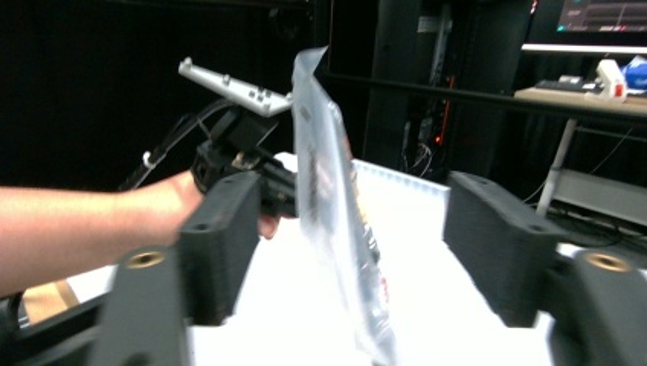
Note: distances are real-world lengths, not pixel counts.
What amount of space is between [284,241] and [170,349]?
430 mm

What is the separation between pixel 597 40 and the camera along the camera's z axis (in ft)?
4.14

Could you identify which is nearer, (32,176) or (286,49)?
(32,176)

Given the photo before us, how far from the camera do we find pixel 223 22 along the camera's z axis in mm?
1389

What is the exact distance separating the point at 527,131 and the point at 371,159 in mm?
923

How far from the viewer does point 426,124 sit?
2061 millimetres

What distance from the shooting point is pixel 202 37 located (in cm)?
134.7

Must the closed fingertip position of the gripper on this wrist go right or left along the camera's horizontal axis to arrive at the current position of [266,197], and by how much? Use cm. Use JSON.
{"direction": "left", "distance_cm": 5.2}

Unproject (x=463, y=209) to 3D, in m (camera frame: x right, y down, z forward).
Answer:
(0.041, 0.007, 0.095)

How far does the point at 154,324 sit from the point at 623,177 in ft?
6.12

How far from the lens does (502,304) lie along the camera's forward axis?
7.8 centimetres

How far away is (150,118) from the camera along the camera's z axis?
4.202 feet

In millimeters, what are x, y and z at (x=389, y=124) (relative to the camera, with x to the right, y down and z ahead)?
(337, -297, 1647)

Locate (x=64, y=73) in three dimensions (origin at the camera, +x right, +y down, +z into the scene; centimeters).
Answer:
(-84.4, -36.1, 107.7)

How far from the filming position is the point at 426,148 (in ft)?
6.76

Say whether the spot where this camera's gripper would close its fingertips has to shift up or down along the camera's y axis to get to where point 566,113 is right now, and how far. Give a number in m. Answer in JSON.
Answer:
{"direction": "up", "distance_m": 0.213}

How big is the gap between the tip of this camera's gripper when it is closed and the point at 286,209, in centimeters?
14.9

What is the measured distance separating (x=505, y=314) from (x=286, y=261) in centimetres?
37.4

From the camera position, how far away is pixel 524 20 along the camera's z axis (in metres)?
1.32

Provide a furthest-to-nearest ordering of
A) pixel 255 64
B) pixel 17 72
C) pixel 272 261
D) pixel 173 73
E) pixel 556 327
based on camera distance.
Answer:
1. pixel 255 64
2. pixel 173 73
3. pixel 17 72
4. pixel 272 261
5. pixel 556 327

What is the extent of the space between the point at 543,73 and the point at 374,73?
90.9 cm

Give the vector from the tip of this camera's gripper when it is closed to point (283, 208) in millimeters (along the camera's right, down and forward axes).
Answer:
(-39, 10, 144)

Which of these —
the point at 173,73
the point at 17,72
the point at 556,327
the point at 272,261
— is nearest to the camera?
the point at 556,327

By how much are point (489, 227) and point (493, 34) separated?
1.67m

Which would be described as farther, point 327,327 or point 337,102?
point 337,102

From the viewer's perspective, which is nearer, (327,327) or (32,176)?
(327,327)

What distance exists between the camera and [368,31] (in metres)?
1.43
